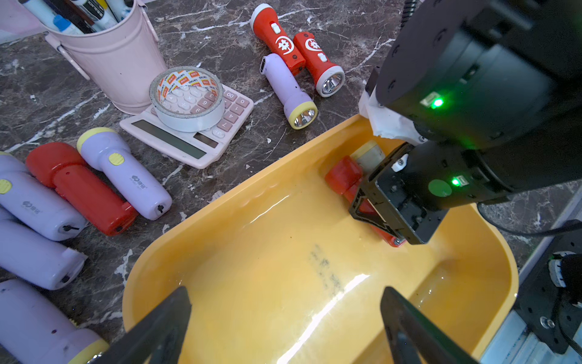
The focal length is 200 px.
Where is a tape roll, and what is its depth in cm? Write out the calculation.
Location: (180, 77)
Opposite edges: (183, 66), (191, 132)
Size in the image = √((191 - 183)² + (132 - 66)²) = 66 px
Actual size ≈ 9.5 cm
Distance from the camera = focal length · actual size / size in the image = 200 · 9.5 / 66 = 28.8 cm
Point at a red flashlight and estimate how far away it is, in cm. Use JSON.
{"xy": [55, 163], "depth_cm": 22.7}
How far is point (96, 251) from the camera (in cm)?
23.8
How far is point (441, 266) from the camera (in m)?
0.275
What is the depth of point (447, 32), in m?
0.083
